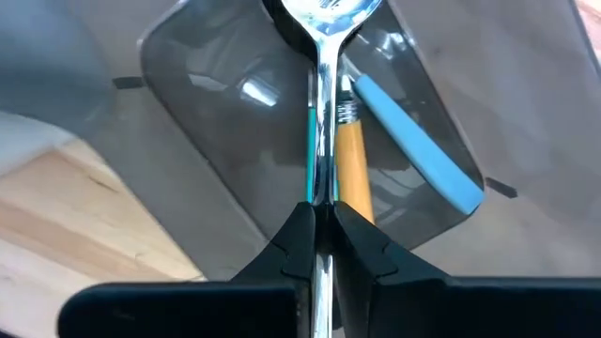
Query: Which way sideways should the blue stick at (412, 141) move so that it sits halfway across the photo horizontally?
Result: left
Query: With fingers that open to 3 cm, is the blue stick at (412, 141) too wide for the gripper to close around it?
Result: no
